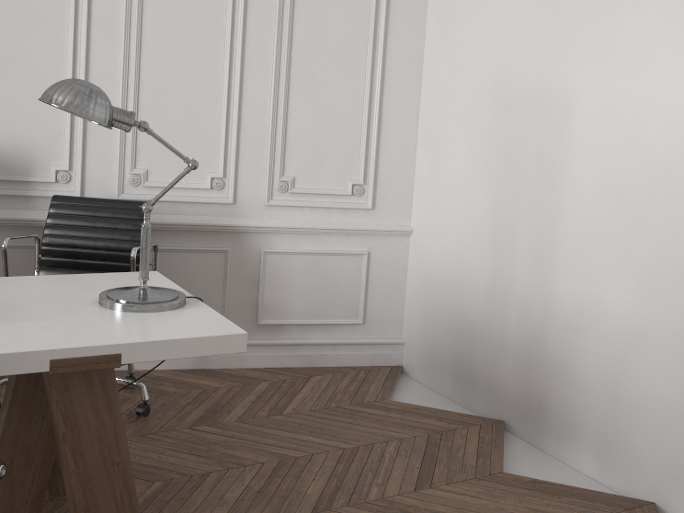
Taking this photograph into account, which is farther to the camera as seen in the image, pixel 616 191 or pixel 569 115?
pixel 569 115

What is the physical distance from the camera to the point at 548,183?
3.59 meters

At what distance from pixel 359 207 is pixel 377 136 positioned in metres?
0.40

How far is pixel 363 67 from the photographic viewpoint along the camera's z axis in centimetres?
433

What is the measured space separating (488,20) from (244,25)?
1.25 metres

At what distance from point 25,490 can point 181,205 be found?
194 centimetres

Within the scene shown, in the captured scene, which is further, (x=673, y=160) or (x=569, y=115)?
(x=569, y=115)

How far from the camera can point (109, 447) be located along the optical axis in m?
2.34

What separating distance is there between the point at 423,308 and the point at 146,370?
4.91 feet

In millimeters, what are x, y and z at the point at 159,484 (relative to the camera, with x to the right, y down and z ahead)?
(-666, 832, 3083)

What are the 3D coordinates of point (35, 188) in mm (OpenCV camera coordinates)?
(-1513, -337, 4067)

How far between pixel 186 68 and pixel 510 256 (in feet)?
6.17

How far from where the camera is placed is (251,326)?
445 cm

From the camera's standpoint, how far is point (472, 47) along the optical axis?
13.2 ft

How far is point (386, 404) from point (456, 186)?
1.15 meters

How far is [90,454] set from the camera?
232 centimetres

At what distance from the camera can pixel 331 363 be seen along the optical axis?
457cm

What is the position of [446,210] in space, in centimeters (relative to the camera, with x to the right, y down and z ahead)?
(55, -24, 426)

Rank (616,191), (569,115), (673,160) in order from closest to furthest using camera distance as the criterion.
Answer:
(673,160), (616,191), (569,115)

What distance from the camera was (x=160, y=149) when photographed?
13.7 feet

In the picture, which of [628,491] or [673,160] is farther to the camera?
[628,491]

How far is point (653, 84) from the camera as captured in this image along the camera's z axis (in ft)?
10.0

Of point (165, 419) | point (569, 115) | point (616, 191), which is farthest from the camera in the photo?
point (165, 419)
